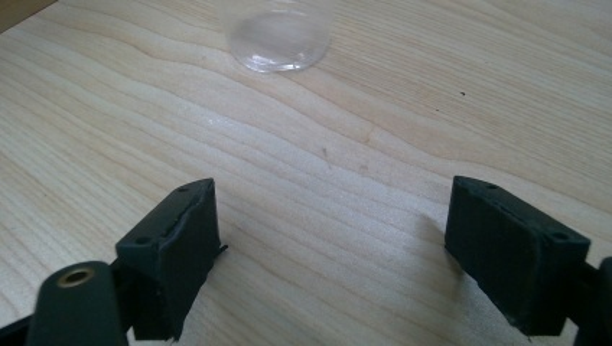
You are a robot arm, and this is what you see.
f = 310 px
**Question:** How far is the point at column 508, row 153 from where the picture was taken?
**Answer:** Along the camera's viewing axis, the point at column 508, row 153 is 12.0 cm out.

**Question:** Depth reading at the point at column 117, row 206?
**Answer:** The point at column 117, row 206 lies at roughly 10.9 cm from the camera.

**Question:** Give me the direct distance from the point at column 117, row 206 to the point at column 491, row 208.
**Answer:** The distance of the point at column 117, row 206 from the point at column 491, row 208 is about 11.5 cm.

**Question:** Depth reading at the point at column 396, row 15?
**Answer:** Looking through the camera, the point at column 396, row 15 is about 16.3 cm away.

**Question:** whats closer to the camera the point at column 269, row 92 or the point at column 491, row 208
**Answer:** Depth-wise, of the point at column 269, row 92 and the point at column 491, row 208, the nearer is the point at column 491, row 208.

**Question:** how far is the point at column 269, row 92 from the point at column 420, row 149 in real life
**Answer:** The direct distance between the point at column 420, row 149 and the point at column 269, row 92 works out to 6.7 cm.

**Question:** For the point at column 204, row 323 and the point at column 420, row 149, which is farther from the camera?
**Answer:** Of the point at column 204, row 323 and the point at column 420, row 149, the one farther from the camera is the point at column 420, row 149.

